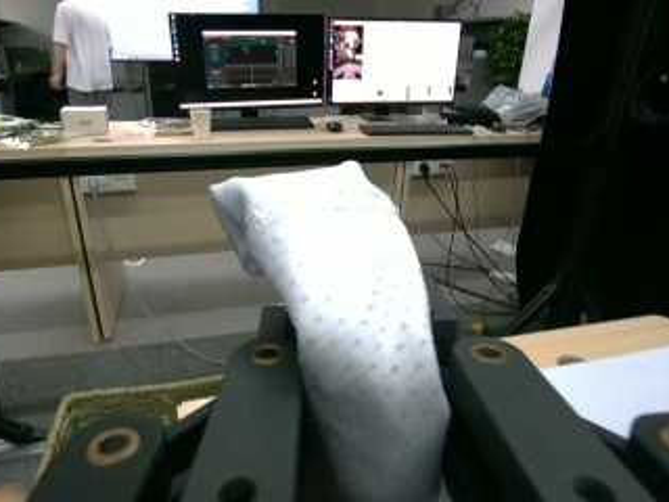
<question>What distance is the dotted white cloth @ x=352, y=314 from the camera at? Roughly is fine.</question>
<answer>Depth: 7 cm.</answer>
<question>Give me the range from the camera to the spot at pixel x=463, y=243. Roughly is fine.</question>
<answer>Close to 252 cm.</answer>
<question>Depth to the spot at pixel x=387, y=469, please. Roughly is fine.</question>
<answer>Approximately 7 cm.</answer>
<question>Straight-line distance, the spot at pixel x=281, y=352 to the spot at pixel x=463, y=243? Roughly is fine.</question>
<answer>About 254 cm apart.</answer>
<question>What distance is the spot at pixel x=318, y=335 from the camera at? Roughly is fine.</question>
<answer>7 cm, roughly.</answer>
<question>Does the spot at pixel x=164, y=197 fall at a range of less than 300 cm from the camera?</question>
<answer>Yes</answer>
